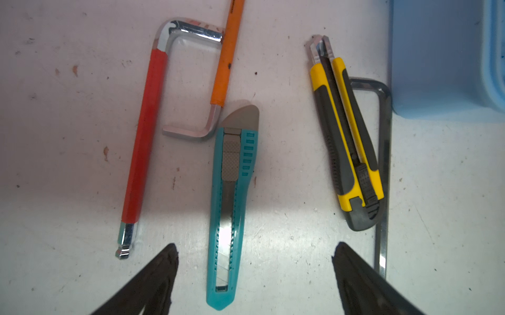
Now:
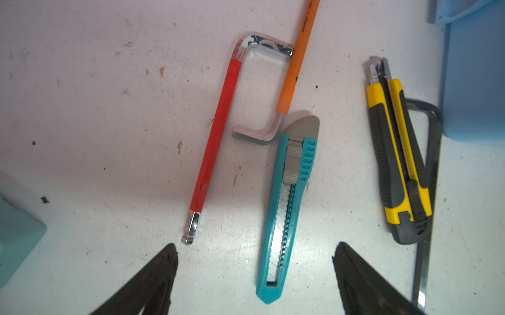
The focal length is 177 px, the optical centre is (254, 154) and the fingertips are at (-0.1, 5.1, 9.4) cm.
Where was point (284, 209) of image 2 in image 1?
[229, 209]
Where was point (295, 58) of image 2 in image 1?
[226, 43]
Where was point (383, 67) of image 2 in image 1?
[324, 46]
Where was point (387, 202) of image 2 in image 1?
[338, 189]
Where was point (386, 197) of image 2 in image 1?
[337, 183]
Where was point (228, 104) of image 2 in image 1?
[155, 100]
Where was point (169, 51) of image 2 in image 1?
[81, 46]
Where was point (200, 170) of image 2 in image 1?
[129, 176]
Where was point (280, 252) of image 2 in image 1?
[229, 254]
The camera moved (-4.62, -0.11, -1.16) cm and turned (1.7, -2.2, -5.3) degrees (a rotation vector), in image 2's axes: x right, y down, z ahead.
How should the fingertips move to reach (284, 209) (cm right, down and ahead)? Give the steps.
In image 1: (229, 209)
Lens distortion: small
Without the rotation = (229, 209) rotated by (-1.7, 2.2, 5.3) degrees = (230, 212)
Parallax in x = 230 - 284 = -54 px
Pixels from centre = 230 - 254 = -24 px
Depth = (focal length × move right - pixels from centre × move ahead) / parallax = (177 × (-4.62) - (-24) × (-1.16)) / (-54) = (-817.74 - 27.84) / (-54) = -845.58 / (-54) = 15.7 cm
Right of the camera ≈ 2.7 cm
Down from the camera ≈ 4.6 cm
Offset = (right, down, depth) - fingertips = (2.7, 4.6, 15.7) - (-0.1, 5.1, 9.4) = (2.8, -0.5, 6.3) cm
Would closing now pinch that exact spot? no
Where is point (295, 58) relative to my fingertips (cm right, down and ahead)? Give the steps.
In image 1: (226, 43)
Lens distortion: small
Without the rotation = (226, 43) rotated by (-1.7, 2.2, 5.3) degrees = (243, 49)
Parallax in x = 243 - 295 = -52 px
Pixels from centre = 243 - 254 = -11 px
Depth = (focal length × move right - pixels from centre × move ahead) / parallax = (177 × (-4.62) - (-11) × (-1.16)) / (-52) = (-817.74 - 12.76) / (-52) = -830.5 / (-52) = 16.0 cm
Right of the camera ≈ 3.7 cm
Down from the camera ≈ -8.2 cm
Offset = (right, down, depth) - fingertips = (3.7, -8.2, 16.0) - (-0.1, 5.1, 9.4) = (3.8, -13.3, 6.6) cm
Would closing now pinch that exact spot? no
